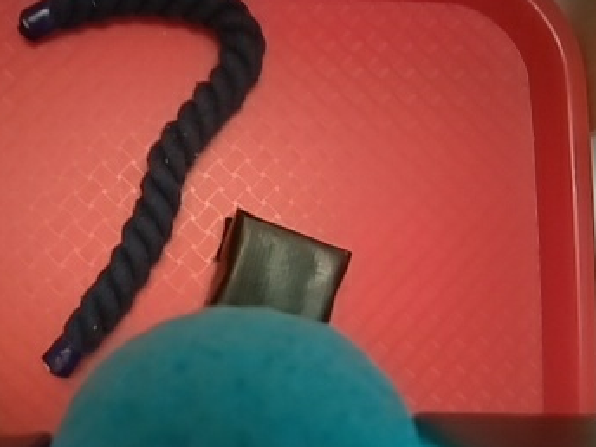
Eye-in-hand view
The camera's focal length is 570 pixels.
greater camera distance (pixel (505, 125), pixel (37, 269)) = Pixel (505, 125)
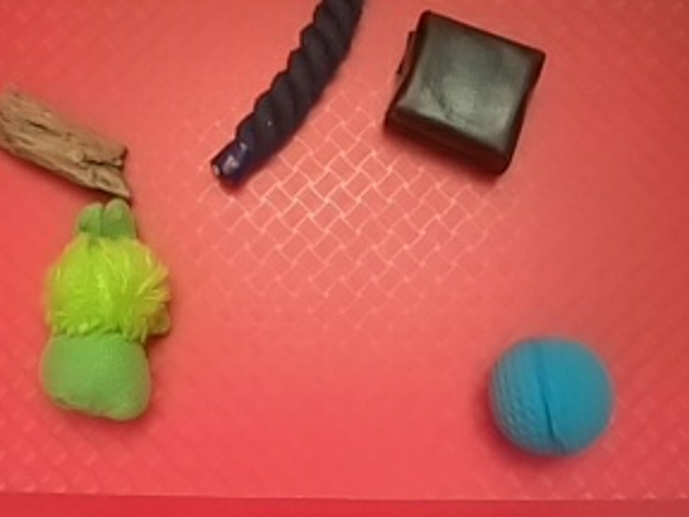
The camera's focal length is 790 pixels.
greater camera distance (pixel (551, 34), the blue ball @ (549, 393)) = Pixel (551, 34)
